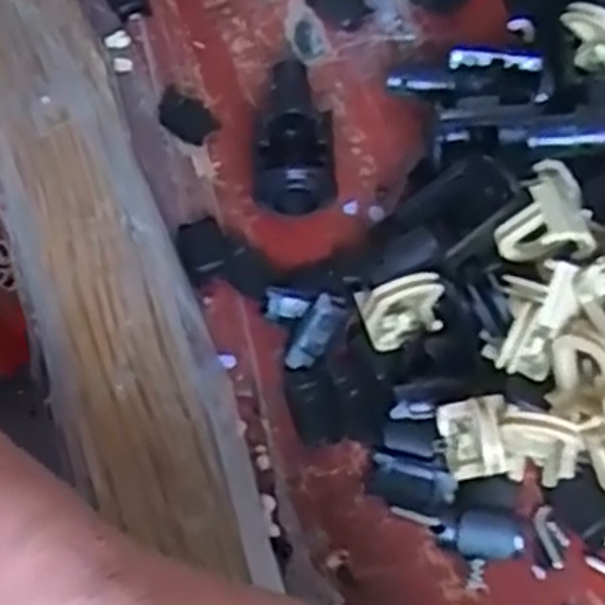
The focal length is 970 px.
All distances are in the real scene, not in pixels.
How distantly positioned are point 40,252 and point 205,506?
0.095m

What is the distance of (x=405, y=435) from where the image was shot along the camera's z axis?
282mm

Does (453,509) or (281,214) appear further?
(281,214)

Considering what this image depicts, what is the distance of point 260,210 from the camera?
31.2 cm

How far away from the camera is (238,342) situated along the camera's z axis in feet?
0.973

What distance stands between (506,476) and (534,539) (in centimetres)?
1.8

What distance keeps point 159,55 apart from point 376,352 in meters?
0.137

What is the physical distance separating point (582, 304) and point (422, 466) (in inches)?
2.52

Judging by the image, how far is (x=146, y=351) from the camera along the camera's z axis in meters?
0.280

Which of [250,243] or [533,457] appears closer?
[533,457]

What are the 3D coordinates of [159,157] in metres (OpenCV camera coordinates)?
(-0.048, -0.049, 0.321)

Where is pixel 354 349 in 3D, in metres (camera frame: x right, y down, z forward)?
(0.016, 0.014, 0.292)

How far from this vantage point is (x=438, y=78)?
0.316 metres

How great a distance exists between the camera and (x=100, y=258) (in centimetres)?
29.1

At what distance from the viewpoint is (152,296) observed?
287 mm

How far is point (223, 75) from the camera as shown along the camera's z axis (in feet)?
1.108

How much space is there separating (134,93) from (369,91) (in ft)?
0.268

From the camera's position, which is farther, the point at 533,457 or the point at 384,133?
the point at 384,133

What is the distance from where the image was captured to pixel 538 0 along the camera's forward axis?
32.8 cm

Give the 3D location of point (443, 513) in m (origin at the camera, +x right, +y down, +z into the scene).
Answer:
(0.039, 0.059, 0.275)
